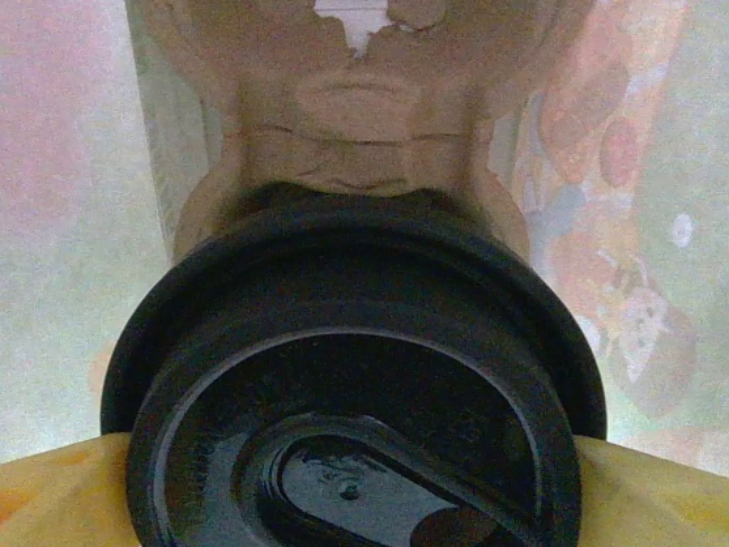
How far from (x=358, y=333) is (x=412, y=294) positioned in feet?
0.03

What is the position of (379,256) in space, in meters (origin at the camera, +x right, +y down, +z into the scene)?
(0.002, -0.003, 0.088)

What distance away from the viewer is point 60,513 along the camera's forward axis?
0.219ft

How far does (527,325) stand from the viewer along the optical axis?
0.09m

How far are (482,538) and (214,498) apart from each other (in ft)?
0.15

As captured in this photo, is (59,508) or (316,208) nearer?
(59,508)

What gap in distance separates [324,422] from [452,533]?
3.2 cm

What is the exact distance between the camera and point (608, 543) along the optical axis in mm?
77

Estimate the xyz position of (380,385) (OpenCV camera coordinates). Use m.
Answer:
(0.002, 0.018, 0.081)

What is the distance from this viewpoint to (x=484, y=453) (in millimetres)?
83

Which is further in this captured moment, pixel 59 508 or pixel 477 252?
pixel 477 252

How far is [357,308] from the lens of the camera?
74mm

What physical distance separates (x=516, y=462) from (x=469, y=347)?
23 mm

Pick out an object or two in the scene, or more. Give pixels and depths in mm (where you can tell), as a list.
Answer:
- cup lid [359,419]: 81 mm
- brown pulp carrier [359,106]

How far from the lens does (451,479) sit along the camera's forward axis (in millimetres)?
82

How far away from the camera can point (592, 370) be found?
9.7 cm

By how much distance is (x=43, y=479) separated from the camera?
7.1 cm
